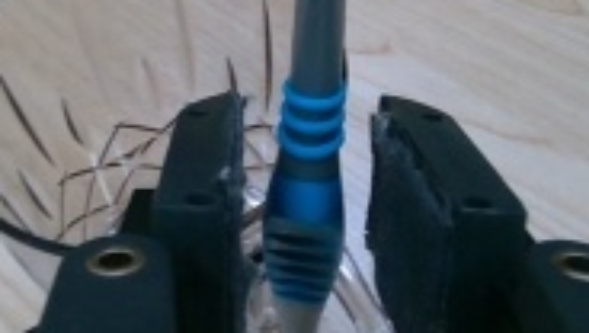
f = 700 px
[request] Give the depth of the toothbrush at column 305, row 180 relative to the camera. (Unit: cm)
[reply] 9.2 centimetres
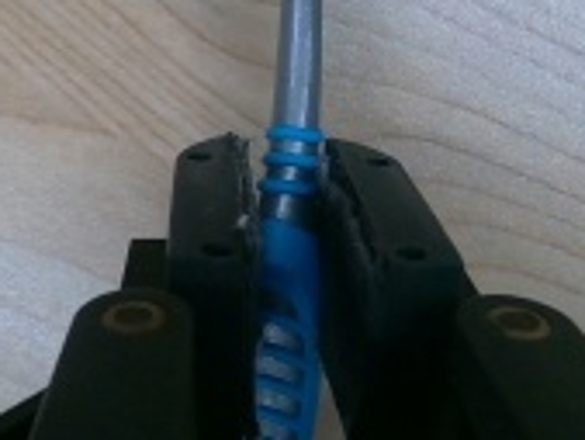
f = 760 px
[request] Give the depth of the point at column 289, row 368 relative to the camera. (Unit: cm)
[reply] 9.7 centimetres
